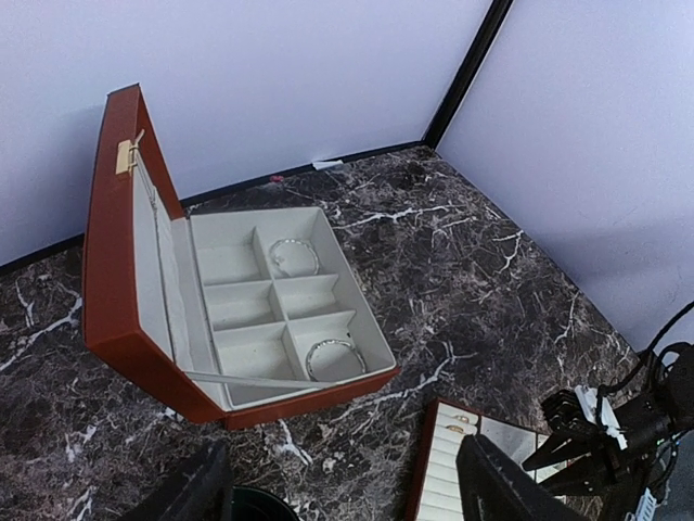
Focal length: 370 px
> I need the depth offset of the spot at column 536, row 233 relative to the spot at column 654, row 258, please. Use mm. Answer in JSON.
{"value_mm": 204}
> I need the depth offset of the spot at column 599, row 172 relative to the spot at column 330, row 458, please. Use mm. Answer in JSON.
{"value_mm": 279}
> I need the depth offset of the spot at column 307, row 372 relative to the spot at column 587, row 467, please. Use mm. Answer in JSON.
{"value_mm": 134}
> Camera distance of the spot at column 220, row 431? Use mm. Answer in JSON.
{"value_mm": 318}
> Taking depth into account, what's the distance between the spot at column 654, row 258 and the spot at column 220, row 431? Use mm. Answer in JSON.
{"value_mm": 813}
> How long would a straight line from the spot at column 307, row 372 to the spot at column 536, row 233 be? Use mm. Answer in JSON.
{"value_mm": 651}
